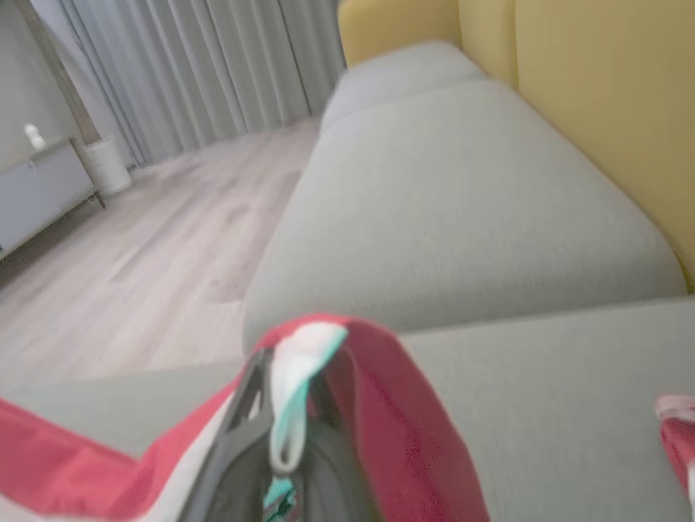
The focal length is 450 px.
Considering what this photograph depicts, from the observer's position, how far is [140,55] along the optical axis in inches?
136.64

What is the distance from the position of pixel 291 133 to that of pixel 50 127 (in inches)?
64.25

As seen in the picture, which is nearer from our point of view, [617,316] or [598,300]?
[617,316]

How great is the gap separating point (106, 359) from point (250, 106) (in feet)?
9.19

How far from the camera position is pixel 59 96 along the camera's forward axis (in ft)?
9.97

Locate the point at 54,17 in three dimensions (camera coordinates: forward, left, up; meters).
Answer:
(3.200, 2.108, 1.777)

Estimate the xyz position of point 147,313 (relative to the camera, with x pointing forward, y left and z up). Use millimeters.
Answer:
(1451, 676, -174)

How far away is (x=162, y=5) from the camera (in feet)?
10.90

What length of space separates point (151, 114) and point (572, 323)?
3907 millimetres

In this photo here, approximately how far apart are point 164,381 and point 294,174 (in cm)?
200.8

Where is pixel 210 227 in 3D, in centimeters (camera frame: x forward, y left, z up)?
(203.2, 62.1, 15.4)

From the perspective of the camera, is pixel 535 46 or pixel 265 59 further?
pixel 265 59

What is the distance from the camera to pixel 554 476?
0.29 metres

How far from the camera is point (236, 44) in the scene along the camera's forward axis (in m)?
3.42

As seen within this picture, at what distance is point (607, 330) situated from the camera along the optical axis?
416 millimetres

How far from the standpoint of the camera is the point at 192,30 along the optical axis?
11.157 ft

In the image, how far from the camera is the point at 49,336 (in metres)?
1.48

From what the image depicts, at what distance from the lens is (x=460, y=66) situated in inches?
67.06

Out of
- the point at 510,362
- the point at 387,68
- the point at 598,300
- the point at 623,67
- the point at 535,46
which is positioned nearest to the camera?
the point at 510,362

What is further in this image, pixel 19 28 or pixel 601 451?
pixel 19 28

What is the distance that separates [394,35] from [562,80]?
175.0 cm

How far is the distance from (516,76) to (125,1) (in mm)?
3091

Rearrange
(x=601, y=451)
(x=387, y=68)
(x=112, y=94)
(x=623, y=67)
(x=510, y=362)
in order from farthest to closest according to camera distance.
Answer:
(x=112, y=94) → (x=387, y=68) → (x=623, y=67) → (x=510, y=362) → (x=601, y=451)
